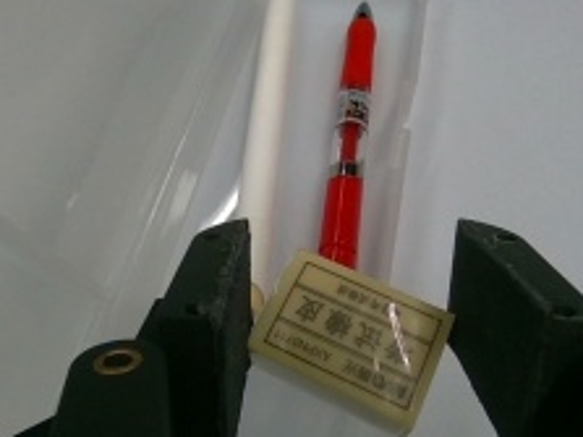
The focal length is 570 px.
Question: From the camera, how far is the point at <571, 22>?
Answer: The range from the camera to the point at <571, 22> is 23.4 cm.

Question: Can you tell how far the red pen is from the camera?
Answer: The red pen sits 19.0 cm from the camera.

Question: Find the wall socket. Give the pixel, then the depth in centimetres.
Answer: There isn't a wall socket in this view.

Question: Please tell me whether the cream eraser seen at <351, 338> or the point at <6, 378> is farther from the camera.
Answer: Out of the cream eraser seen at <351, 338> and the point at <6, 378>, the one further from the camera is the point at <6, 378>.

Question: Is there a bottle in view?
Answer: No.

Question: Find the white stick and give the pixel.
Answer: <273, 111>

